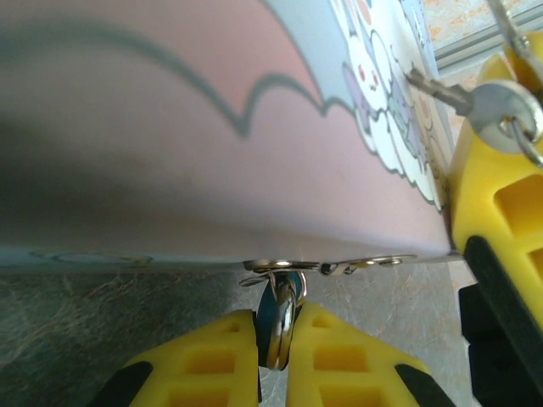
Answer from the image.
How far away does pixel (58,349) sit from the point where this was shot in mm? Answer in JSON.
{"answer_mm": 73}
Work out whether pixel (490,155) or pixel (390,338) is the more distant one. Answer in JSON.
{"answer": "pixel (390,338)"}
the camera and pixel (260,335) less than 100 mm apart? Answer in JSON.
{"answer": true}
